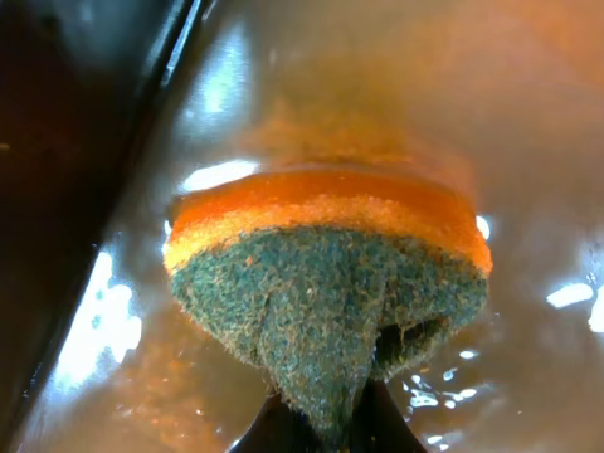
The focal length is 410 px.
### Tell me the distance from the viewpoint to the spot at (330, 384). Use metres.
Its depth is about 0.067m.

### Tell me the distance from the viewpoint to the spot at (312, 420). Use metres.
Its depth is about 0.065m.

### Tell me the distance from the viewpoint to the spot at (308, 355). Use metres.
Its depth is about 0.068m.

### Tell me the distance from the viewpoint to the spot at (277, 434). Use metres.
Its depth is about 0.059m.

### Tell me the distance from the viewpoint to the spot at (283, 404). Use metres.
Its depth is about 0.068m.

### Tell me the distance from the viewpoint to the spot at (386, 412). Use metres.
Its depth is about 0.064m.

